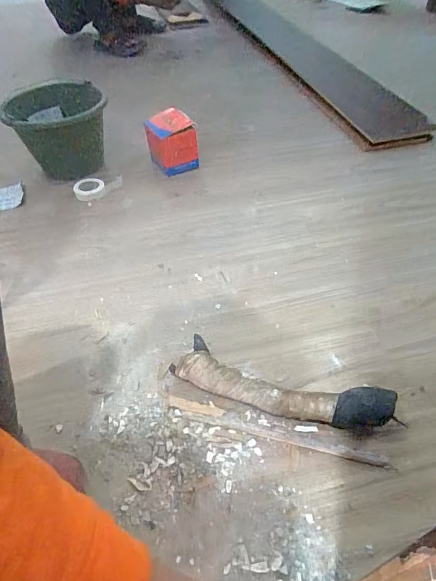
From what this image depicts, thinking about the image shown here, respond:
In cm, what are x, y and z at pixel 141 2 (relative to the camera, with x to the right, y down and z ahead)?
(-31.1, -116.8, 159.5)

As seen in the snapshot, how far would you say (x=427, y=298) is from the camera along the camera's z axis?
27.22 inches

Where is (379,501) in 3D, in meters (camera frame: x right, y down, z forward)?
(0.195, 0.255, 0.476)

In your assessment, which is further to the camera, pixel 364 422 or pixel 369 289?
pixel 369 289

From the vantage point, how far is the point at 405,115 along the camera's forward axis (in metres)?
1.05

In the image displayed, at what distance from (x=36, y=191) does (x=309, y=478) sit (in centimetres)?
89.6

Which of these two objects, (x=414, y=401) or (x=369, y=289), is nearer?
(x=414, y=401)

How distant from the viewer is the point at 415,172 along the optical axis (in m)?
0.93

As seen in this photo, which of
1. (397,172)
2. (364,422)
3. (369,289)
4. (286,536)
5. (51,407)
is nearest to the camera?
(286,536)

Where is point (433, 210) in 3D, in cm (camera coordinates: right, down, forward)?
(46.9, -17.5, 85.6)

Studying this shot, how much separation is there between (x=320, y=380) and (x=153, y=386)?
25.1 centimetres

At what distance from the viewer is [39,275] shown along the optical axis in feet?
2.59

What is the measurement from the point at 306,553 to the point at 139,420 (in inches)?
10.45

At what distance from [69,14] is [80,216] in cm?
184.1

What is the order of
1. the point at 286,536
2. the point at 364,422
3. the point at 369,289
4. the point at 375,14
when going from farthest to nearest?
the point at 375,14
the point at 369,289
the point at 364,422
the point at 286,536

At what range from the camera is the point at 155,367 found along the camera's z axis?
61.3 centimetres

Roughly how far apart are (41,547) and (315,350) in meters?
0.47

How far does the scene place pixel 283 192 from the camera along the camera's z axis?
946 millimetres

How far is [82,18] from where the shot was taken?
79.01 inches

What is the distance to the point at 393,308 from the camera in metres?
0.68

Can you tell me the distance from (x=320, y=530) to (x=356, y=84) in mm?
1099

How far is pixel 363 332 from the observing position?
0.65m

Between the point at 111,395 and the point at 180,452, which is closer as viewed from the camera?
the point at 180,452
